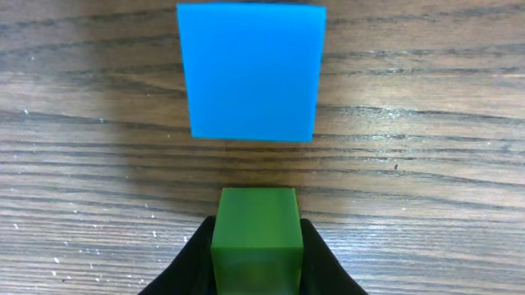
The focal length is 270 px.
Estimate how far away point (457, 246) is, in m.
0.107
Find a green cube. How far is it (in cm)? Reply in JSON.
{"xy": [255, 223], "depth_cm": 8.1}
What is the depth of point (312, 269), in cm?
6.6
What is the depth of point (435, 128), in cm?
8.4
